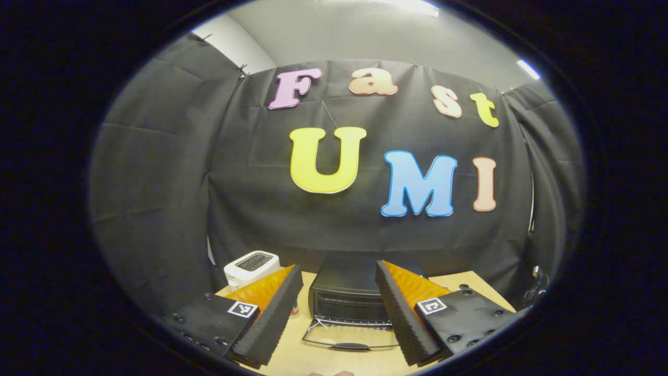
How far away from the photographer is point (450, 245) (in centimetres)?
64.1

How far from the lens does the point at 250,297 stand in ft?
0.257

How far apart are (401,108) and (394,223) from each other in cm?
62.3

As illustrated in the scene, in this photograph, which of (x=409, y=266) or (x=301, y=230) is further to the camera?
(x=301, y=230)

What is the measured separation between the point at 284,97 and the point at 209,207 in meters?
0.840

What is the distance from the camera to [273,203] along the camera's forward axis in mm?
753

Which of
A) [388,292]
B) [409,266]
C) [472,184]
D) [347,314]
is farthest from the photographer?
[472,184]

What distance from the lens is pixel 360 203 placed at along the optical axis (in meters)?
0.711

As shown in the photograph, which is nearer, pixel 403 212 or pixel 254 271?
pixel 254 271

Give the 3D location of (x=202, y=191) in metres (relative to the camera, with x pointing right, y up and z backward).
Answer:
(-0.736, 0.000, -0.714)

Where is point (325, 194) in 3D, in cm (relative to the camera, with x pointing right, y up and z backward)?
(-3.9, -1.3, -72.8)

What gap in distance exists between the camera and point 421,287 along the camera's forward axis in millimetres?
87

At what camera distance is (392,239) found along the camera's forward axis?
0.688m

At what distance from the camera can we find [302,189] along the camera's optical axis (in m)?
0.738

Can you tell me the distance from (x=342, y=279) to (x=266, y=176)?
1.989ft

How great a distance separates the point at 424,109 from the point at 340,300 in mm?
960

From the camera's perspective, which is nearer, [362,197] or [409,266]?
[409,266]

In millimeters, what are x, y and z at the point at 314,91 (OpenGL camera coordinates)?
(-110, 614, -752)

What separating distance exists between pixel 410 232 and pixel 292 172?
620mm

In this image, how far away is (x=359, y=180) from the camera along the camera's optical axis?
715 mm

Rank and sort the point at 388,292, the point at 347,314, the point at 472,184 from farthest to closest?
the point at 472,184 → the point at 347,314 → the point at 388,292

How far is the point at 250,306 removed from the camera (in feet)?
0.211

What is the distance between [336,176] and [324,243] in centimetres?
34.2
